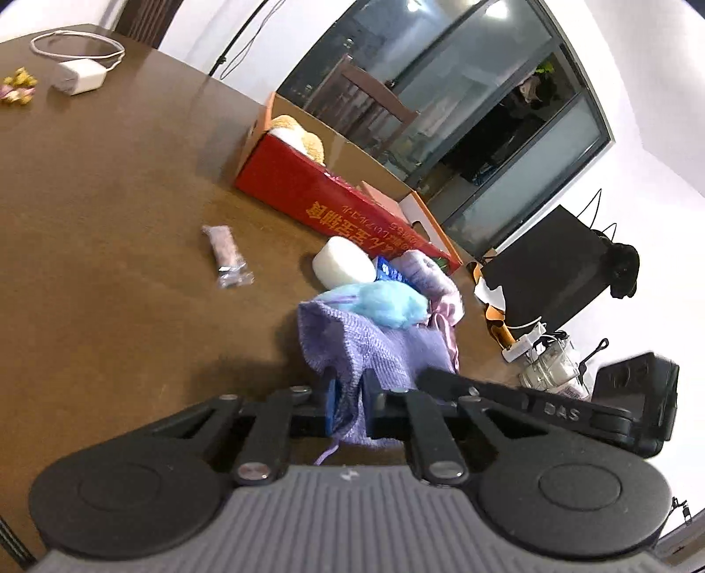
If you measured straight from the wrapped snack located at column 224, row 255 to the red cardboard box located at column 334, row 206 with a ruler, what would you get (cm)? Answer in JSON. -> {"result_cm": 16.5}
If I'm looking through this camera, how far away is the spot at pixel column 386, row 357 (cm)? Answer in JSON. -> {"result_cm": 14.7}
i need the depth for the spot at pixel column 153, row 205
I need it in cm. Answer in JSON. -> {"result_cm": 21.9}
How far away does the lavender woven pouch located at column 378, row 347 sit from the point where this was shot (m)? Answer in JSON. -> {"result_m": 0.147}
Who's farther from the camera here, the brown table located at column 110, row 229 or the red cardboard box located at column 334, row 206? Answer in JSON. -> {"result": "red cardboard box"}
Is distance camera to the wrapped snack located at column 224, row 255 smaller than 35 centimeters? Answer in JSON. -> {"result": true}
